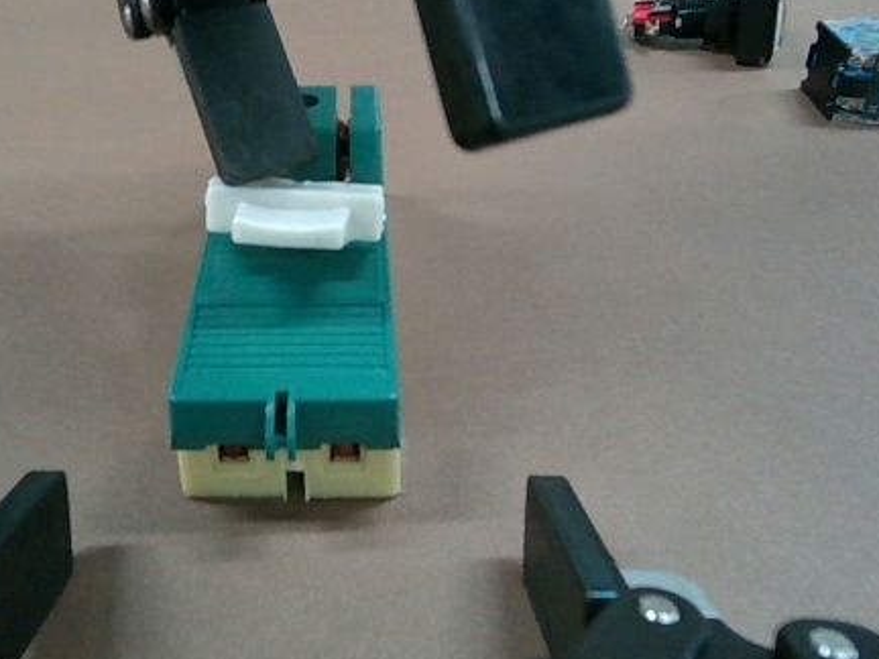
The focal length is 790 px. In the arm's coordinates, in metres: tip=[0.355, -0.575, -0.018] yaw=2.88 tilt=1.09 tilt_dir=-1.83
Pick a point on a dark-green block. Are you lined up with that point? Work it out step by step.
Dark-green block: pixel (289, 342)
Going straight down, the gripper lands at: (296, 524)
Error right in the image ≈ 0.000 m
Error up in the image ≈ 0.015 m
Image right, in the arm's axes = (cos(yaw), sin(yaw)) = (cos(2.88), sin(2.88)) = (-0.966, 0.259)
Image up, in the arm's axes = (-sin(yaw), cos(yaw)) = (-0.259, -0.966)
Move = error right × image right + error up × image up = 0.000 × (-0.966, 0.259) + 0.015 × (-0.259, -0.966) = (-0.004, -0.014) m
New position = tip + move = (0.355, -0.575) + (-0.004, -0.014) = (0.351, -0.589) m
Length of the move = √((-0.004)² + (-0.014)²) = 0.015 m
Lined up (within 0.02 m)? 0.015 < 0.02, so yes
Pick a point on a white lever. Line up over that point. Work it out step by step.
White lever: pixel (294, 212)
Going straight down, the gripper lands at: (296, 524)
Error right in the image ≈ 0.000 m
Error up in the image ≈ 0.038 m
Image right, in the arm's axes = (cos(yaw), sin(yaw)) = (cos(2.88), sin(2.88)) = (-0.966, 0.259)
Image up, in the arm's axes = (-sin(yaw), cos(yaw)) = (-0.259, -0.966)
Move = error right × image right + error up × image up = 0.000 × (-0.966, 0.259) + 0.038 × (-0.259, -0.966) = (-0.010, -0.037) m
New position = tip + move = (0.355, -0.575) + (-0.010, -0.037) = (0.345, -0.612) m
Length of the move = √((-0.010)² + (-0.037)²) = 0.038 m
Lined up before moving (within 0.02 m)? 0.038 ≥ 0.02, so no
